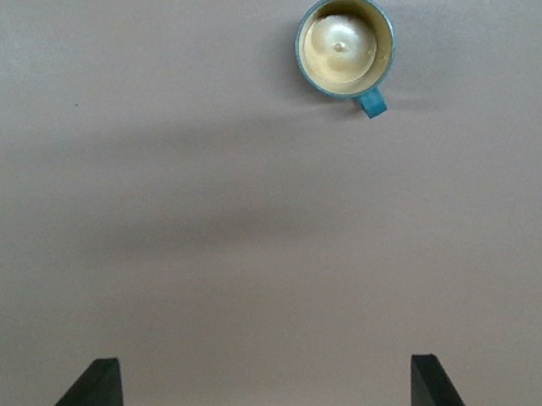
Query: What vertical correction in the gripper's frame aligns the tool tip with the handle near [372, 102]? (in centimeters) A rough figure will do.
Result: Shift 10 centimeters up.
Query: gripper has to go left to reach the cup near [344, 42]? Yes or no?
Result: no
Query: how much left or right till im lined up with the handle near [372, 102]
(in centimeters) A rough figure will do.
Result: Something like 8 centimeters right.
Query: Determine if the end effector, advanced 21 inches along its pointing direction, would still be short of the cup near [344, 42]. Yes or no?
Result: no
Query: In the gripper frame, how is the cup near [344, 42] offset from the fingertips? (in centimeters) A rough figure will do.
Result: Move the gripper 6 centimeters right, 16 centimeters up and 34 centimeters forward.
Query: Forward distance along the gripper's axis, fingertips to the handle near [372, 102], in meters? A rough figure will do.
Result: About 0.32 meters.
